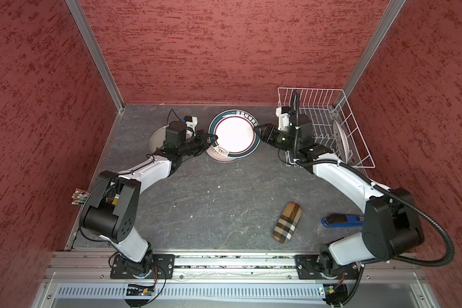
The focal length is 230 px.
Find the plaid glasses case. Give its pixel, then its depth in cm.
(287, 222), 81.8 cm
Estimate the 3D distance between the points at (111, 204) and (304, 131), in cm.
53.2
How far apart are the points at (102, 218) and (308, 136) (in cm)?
56.7
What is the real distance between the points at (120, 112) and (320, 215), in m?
1.12
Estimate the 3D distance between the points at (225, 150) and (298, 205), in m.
0.36
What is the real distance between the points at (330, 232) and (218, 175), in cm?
47.1
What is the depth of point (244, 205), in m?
0.89
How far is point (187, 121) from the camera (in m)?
0.85
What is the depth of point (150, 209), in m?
0.88
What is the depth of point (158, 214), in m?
0.87
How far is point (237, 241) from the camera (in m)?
0.81
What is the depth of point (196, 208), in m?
0.88
